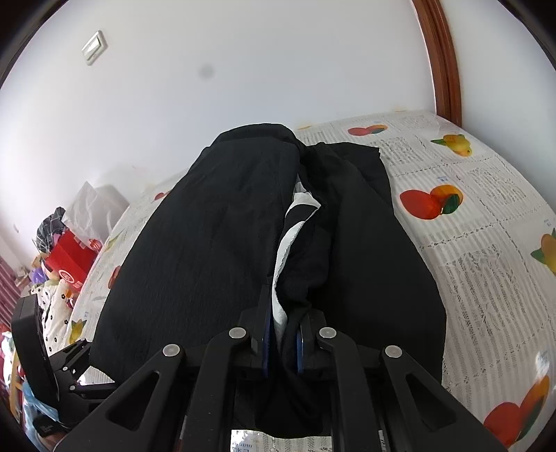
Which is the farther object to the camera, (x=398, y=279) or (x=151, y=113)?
(x=151, y=113)

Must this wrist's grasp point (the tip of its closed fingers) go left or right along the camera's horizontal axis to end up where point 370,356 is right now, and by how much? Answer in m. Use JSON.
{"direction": "right", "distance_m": 0.033}

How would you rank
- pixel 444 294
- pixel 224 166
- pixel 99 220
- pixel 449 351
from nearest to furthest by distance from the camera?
pixel 449 351 → pixel 444 294 → pixel 224 166 → pixel 99 220

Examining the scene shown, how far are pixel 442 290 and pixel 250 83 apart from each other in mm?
472

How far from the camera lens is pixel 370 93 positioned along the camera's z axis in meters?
0.367

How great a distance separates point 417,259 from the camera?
152 millimetres

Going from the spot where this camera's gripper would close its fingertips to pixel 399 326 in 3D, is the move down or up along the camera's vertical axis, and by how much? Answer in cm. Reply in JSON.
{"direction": "down", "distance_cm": 2.6}

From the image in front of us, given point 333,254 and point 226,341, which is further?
point 333,254

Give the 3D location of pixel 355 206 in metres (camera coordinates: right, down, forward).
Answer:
(0.065, -0.026, 0.180)

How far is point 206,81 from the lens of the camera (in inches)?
13.80

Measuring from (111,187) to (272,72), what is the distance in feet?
1.975

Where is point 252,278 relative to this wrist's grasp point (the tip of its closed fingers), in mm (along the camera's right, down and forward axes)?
(-22, -6, 23)

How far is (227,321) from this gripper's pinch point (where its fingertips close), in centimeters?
4.6

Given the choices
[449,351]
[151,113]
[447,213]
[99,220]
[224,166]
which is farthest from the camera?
[99,220]

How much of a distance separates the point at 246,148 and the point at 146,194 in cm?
42.5

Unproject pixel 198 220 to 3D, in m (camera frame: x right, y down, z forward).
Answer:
(-0.081, -0.016, 0.198)

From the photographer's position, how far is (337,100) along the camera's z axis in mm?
389

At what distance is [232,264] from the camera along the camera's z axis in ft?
0.535

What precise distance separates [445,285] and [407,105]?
0.450 meters

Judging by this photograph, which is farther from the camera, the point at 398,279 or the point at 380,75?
the point at 380,75

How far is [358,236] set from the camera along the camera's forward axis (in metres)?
0.163

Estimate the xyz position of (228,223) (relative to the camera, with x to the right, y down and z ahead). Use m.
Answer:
(-0.047, -0.012, 0.187)

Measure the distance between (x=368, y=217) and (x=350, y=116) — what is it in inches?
14.19

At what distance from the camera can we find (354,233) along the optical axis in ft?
0.539

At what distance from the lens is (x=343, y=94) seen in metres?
0.377

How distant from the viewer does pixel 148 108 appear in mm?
374

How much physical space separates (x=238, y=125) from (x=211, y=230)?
350mm
